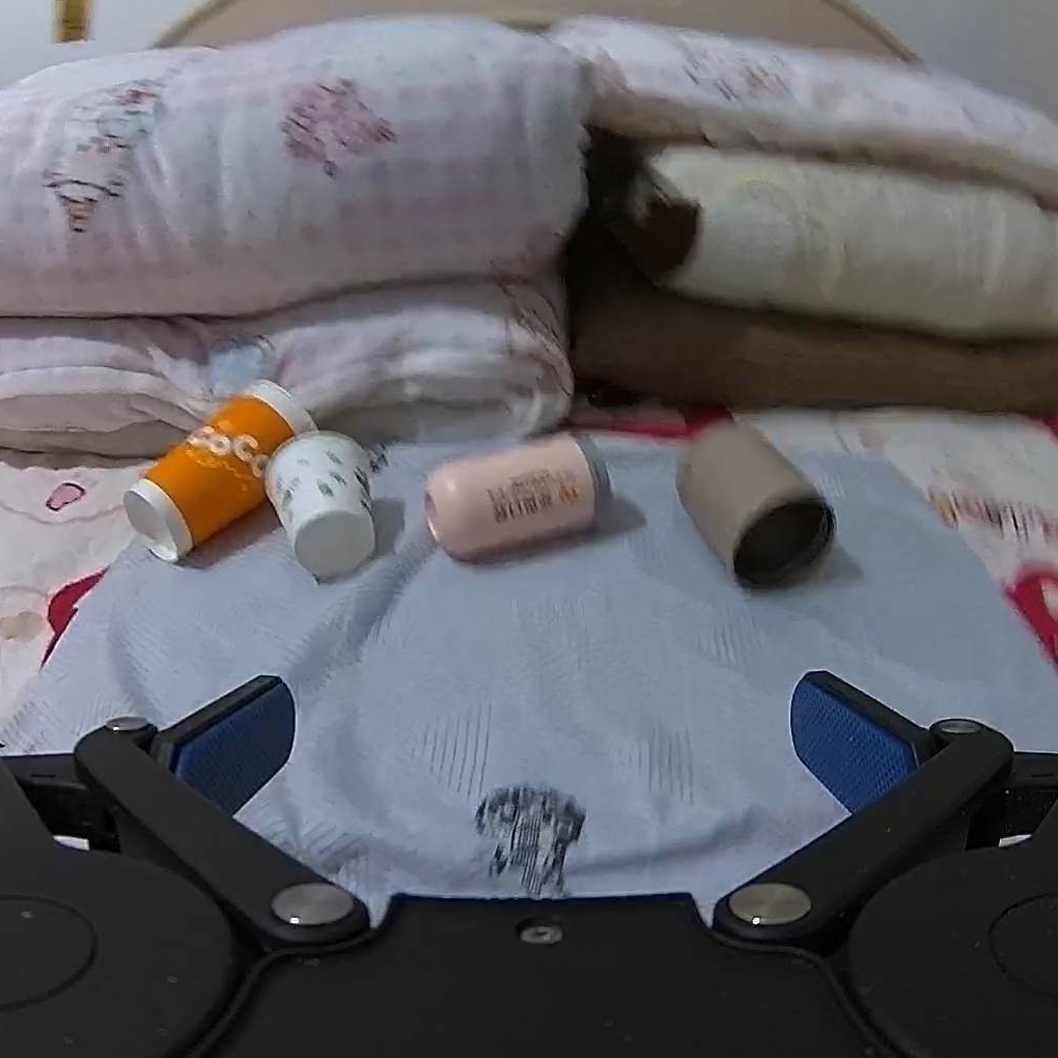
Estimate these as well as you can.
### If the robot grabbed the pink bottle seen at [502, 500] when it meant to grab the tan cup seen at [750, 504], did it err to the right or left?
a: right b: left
b

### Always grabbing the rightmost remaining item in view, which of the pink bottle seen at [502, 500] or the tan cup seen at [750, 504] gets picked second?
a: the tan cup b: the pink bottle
b

